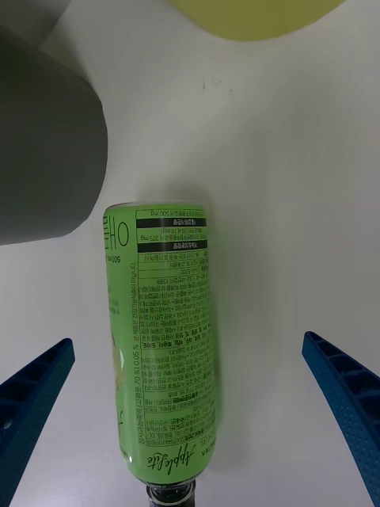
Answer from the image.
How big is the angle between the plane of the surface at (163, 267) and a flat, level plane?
43°

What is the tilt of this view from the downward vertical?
32°

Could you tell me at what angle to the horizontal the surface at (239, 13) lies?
84°

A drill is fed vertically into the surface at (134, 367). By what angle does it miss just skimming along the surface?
83°

